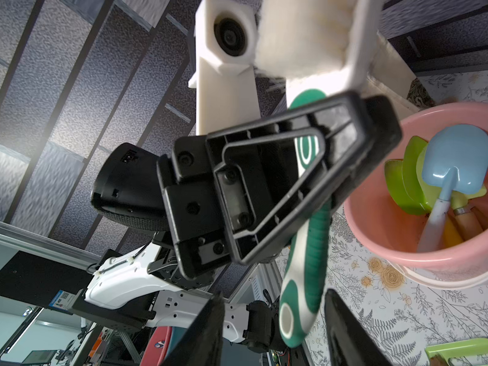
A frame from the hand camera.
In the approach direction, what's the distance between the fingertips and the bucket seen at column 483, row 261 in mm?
90 mm
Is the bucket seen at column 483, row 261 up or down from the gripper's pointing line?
Down
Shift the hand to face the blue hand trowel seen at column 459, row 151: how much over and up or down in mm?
Right: 254 mm; up: 0 mm
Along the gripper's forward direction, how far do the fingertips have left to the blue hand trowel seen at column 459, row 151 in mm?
209 mm
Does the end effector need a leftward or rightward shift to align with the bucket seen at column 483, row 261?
Right
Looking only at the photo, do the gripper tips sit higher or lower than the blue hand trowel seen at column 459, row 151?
Lower
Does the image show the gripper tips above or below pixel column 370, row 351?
Above
